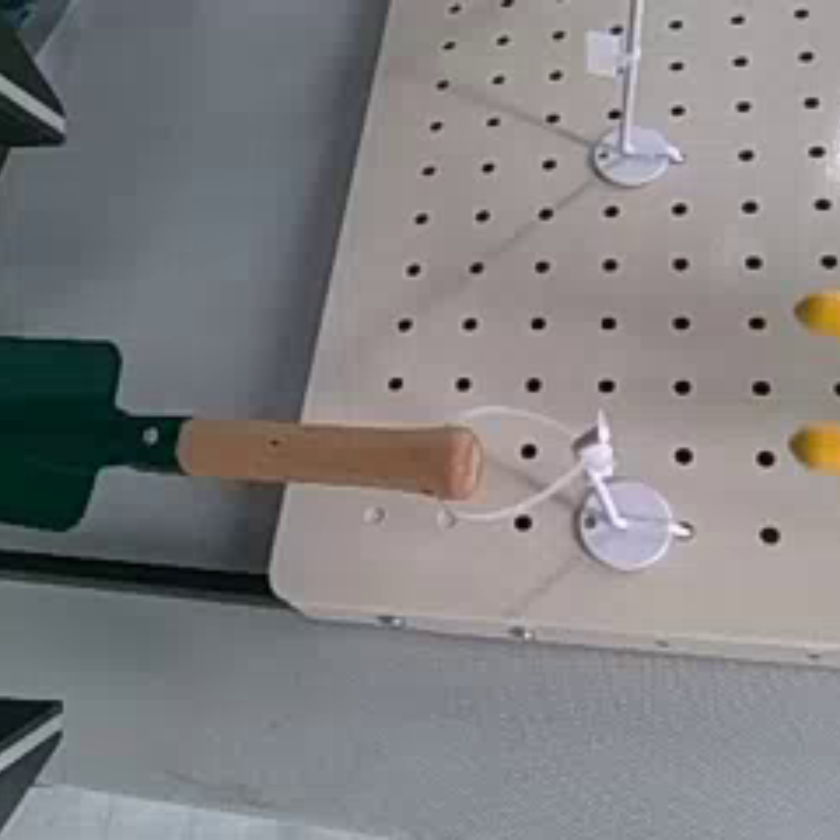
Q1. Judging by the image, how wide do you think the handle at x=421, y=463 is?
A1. 0.6 inches

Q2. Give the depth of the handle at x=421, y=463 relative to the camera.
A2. I'd estimate 7.9 inches.

